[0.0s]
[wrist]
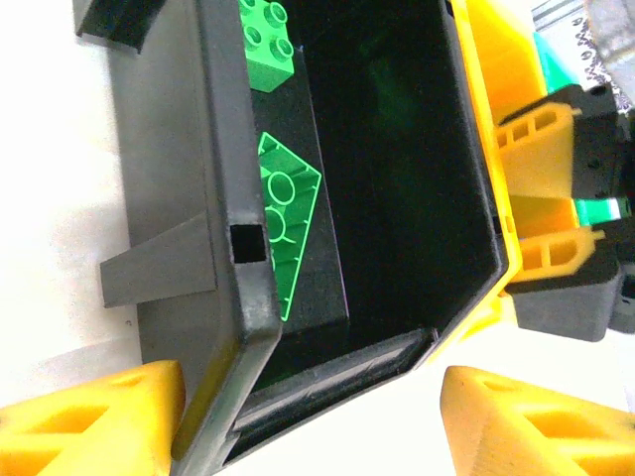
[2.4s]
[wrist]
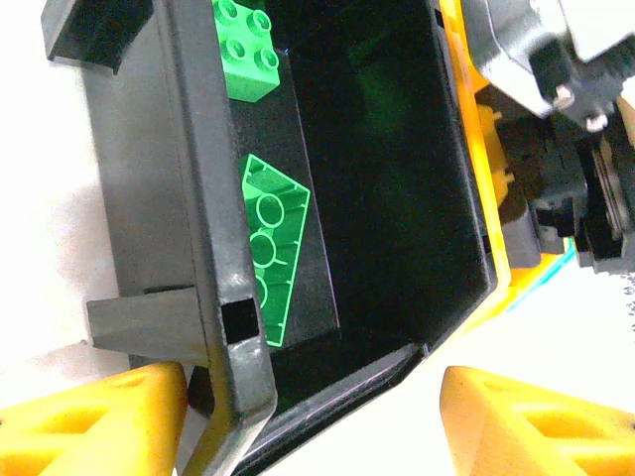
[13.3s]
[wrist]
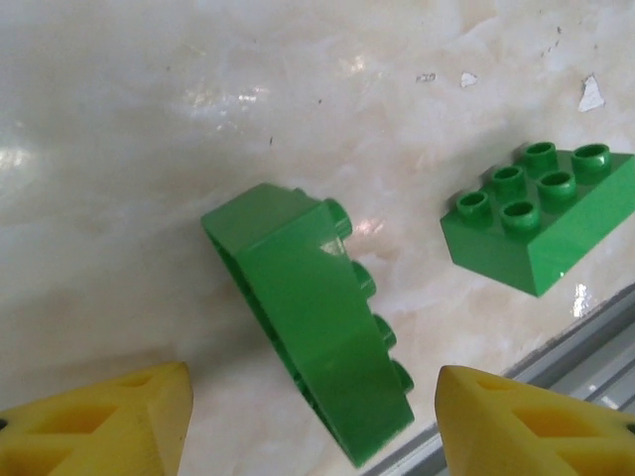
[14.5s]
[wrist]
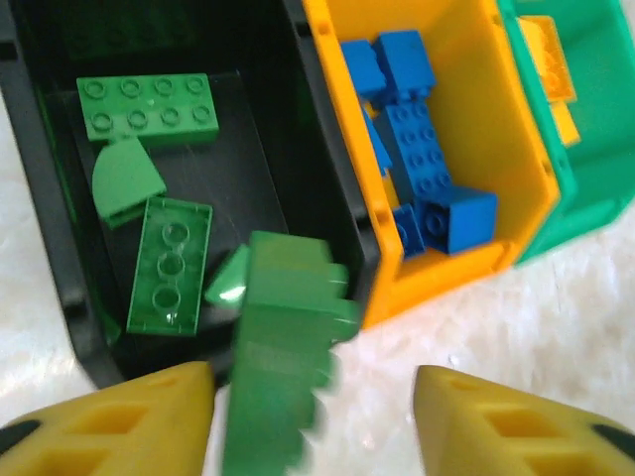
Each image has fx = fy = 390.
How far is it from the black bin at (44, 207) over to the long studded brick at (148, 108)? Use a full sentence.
A straight line from the black bin at (44, 207) to the long studded brick at (148, 108) would be 90 mm long.

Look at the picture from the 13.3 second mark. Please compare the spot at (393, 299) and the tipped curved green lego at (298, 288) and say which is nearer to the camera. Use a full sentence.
Of the spot at (393, 299) and the tipped curved green lego at (298, 288), nearest the camera position is the tipped curved green lego at (298, 288).

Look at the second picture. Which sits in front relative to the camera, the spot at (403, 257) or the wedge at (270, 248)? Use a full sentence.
Weighing the spot at (403, 257) against the wedge at (270, 248) for camera distance, the nearer is the wedge at (270, 248).

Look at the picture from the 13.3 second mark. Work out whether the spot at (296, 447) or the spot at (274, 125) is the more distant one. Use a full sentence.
Between the spot at (296, 447) and the spot at (274, 125), the object deeper in the scene is the spot at (296, 447).

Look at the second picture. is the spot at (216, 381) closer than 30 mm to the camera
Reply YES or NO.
NO

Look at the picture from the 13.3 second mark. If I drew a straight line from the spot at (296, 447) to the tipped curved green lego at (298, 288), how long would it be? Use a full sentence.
The distance of the spot at (296, 447) from the tipped curved green lego at (298, 288) is about 76 mm.

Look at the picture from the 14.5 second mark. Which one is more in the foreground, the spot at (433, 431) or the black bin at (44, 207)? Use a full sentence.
Of the two, the spot at (433, 431) and the black bin at (44, 207), the one nearest the camera is the spot at (433, 431).

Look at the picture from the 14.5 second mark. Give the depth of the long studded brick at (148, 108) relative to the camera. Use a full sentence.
Along the camera's viewing axis, the long studded brick at (148, 108) is 196 mm out.

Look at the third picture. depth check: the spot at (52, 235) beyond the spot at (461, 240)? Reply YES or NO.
NO

